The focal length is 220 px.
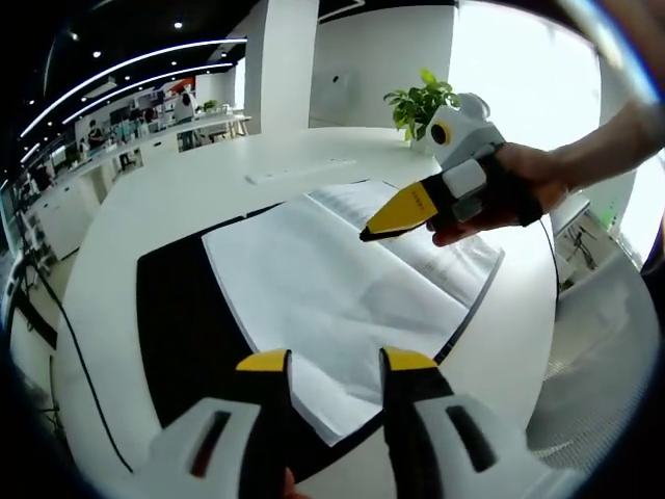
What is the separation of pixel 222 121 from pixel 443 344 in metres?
2.533

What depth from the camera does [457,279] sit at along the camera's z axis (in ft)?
0.759

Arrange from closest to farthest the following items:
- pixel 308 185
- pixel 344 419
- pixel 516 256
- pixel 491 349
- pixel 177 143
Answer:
pixel 344 419, pixel 491 349, pixel 516 256, pixel 308 185, pixel 177 143

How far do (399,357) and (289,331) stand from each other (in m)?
0.111

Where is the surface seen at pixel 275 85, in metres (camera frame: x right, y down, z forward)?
(-0.742, -2.037, 2.087)

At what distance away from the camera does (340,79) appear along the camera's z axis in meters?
2.517

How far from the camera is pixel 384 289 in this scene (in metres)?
0.218

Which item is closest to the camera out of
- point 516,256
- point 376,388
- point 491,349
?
point 376,388

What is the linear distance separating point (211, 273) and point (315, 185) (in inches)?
10.87

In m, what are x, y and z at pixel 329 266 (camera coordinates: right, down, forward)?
(-0.006, 0.018, 0.241)

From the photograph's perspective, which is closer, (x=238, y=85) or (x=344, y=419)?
(x=344, y=419)

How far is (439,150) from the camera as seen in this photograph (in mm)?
202

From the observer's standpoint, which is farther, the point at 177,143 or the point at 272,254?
the point at 177,143

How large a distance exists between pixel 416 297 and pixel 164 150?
2.342 metres

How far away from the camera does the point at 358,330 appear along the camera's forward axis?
183mm

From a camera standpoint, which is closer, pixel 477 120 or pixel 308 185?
pixel 477 120

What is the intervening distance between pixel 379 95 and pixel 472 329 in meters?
3.013

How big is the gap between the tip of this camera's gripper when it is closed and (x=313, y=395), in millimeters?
57

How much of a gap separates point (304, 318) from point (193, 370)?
0.114 meters

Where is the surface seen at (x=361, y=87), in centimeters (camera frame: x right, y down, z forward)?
(35.0, -223.2, 240.4)

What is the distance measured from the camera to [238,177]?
450 millimetres

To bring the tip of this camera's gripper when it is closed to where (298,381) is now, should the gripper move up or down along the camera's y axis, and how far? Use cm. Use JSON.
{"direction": "down", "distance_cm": 4.2}

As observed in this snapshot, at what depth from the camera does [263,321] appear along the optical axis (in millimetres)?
183

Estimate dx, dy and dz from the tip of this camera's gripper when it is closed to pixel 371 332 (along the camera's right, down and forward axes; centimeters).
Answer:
(2.8, 1.4, 6.6)

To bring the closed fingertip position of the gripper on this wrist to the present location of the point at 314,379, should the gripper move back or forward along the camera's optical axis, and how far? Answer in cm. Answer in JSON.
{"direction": "forward", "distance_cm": 3.1}

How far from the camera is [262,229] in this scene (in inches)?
11.45

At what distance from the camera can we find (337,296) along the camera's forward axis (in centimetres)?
21.1
